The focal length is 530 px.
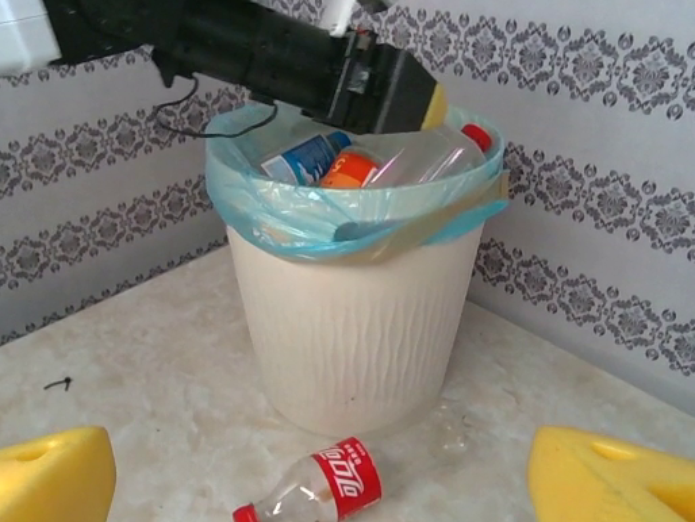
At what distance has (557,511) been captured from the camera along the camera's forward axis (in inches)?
3.41

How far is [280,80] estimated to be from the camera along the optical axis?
349mm

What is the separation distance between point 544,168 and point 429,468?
1.173 feet

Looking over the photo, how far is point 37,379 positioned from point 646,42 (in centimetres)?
75.6

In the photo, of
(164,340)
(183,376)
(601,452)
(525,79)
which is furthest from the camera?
(164,340)

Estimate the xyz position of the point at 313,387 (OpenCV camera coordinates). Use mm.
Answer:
(-34, 124, 524)

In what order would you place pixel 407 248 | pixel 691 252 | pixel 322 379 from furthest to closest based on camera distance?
pixel 691 252
pixel 322 379
pixel 407 248

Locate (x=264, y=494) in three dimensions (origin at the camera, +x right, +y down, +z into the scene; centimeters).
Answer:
(-8.0, 22.5, 51.2)

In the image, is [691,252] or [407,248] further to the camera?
[691,252]

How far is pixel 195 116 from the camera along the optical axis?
2.740 feet

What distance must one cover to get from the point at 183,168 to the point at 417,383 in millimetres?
539

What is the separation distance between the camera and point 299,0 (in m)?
0.772

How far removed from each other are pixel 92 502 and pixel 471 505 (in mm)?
490

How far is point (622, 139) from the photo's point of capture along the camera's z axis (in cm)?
55.5

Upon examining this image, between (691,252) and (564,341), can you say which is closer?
(691,252)

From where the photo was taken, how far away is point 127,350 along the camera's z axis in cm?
67.4

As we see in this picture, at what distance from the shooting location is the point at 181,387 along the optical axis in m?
0.625

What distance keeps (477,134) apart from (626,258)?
0.782 ft

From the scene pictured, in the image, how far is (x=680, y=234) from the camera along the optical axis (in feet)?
1.815

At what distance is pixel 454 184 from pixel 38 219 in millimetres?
597

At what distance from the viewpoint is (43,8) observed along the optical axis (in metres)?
0.261

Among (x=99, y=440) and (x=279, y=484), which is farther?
(x=279, y=484)

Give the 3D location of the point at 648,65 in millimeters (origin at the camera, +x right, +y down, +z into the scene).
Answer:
(285, -186, 512)
